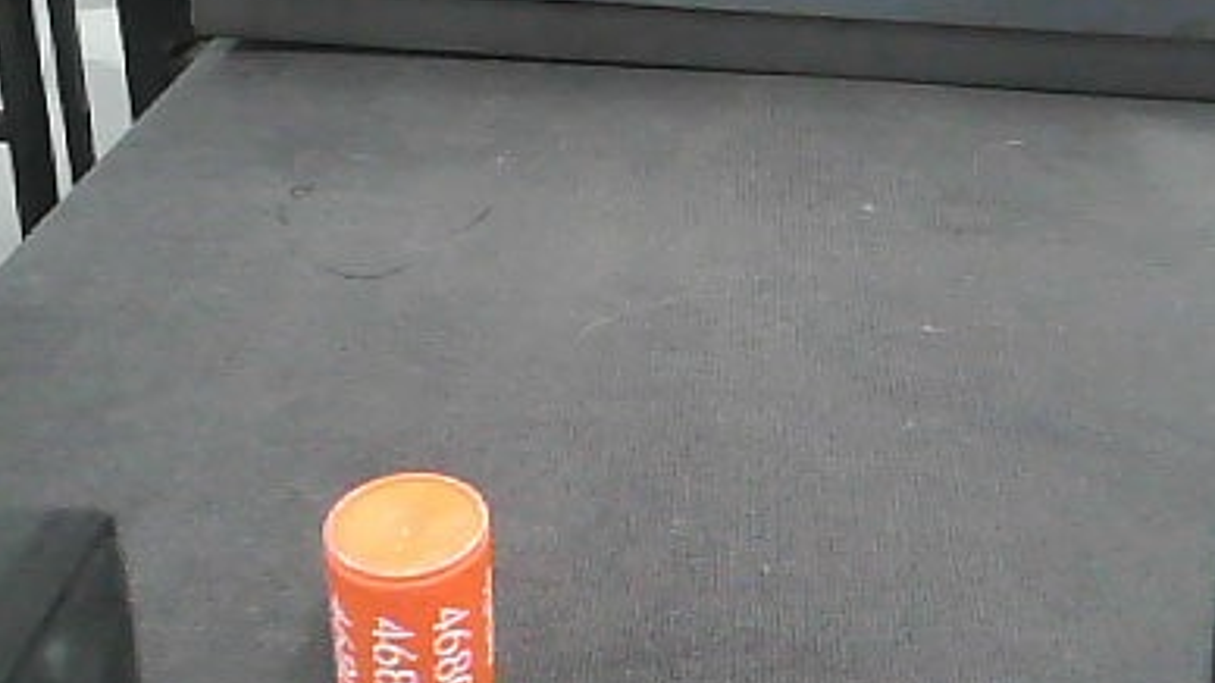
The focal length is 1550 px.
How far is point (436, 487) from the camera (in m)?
0.453
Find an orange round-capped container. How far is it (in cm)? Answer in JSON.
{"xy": [414, 531], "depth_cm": 43.5}
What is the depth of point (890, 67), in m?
0.950
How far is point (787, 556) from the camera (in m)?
0.552
